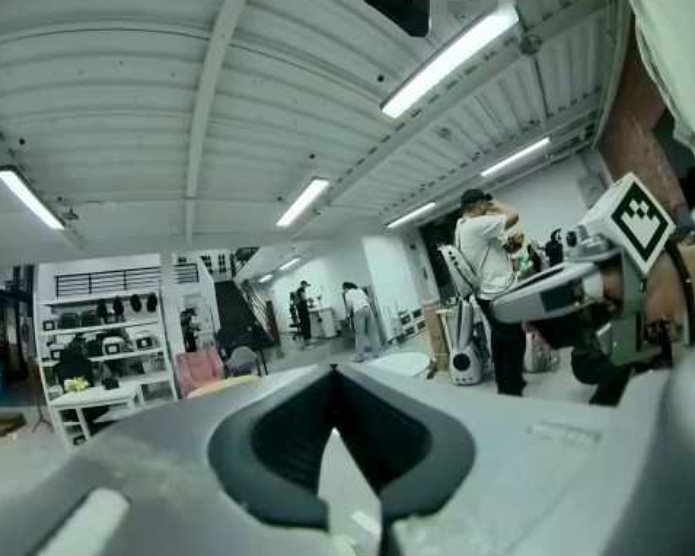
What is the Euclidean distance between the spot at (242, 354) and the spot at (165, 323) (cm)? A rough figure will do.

141 cm

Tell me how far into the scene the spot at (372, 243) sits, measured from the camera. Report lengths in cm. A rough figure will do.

455 cm

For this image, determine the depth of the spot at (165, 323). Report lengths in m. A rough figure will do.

2.88 m

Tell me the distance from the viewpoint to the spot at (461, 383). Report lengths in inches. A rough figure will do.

81 in

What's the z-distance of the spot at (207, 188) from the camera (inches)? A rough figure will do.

90 in

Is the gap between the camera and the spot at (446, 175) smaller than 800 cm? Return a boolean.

True

